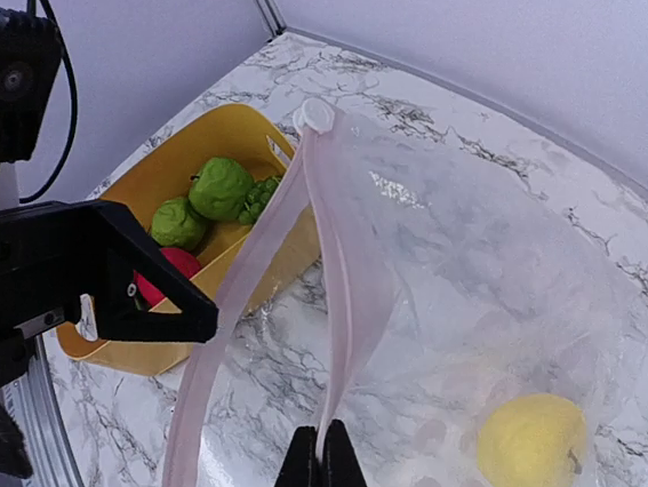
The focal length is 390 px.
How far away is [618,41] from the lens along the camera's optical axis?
0.870ft

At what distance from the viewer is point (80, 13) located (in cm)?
52.9

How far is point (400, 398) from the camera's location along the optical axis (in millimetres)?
309

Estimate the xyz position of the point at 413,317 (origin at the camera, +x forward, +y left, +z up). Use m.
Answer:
(0.333, -0.078, -0.064)

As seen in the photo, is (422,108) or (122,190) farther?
(422,108)

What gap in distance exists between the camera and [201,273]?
0.314m

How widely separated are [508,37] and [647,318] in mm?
334

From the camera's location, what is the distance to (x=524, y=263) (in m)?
0.341

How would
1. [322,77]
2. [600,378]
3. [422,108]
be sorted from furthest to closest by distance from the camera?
[322,77]
[422,108]
[600,378]

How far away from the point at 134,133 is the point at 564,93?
0.754 metres

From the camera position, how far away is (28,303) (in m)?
0.137

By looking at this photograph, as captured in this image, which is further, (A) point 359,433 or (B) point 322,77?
(B) point 322,77

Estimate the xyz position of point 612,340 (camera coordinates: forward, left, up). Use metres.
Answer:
(0.282, -0.259, -0.086)

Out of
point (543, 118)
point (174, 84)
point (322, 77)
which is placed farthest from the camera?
point (174, 84)

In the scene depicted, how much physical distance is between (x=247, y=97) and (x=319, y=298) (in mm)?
409

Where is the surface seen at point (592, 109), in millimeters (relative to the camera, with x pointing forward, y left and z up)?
(349, -298, 147)

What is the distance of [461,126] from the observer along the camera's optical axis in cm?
45.8

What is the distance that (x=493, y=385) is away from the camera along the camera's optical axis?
0.970ft

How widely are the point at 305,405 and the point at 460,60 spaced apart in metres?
0.463

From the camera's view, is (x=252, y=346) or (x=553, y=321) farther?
(x=252, y=346)

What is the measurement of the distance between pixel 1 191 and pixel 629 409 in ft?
1.465

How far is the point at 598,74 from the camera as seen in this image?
1.025ft

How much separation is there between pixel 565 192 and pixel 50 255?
1.452 ft
